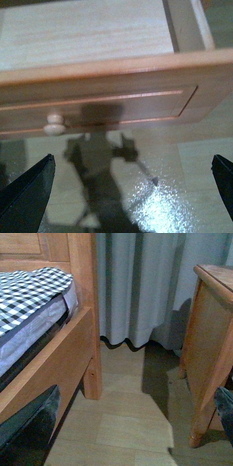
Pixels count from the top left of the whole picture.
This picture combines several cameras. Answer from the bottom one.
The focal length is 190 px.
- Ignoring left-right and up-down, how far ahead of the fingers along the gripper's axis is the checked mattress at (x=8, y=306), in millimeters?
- 217 millimeters.
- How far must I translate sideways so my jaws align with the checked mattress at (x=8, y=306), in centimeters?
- 18.0 centimeters to the left.
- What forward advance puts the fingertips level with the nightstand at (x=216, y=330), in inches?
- 13.5 inches.
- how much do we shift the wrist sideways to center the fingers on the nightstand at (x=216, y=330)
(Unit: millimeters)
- 223 millimeters to the right.
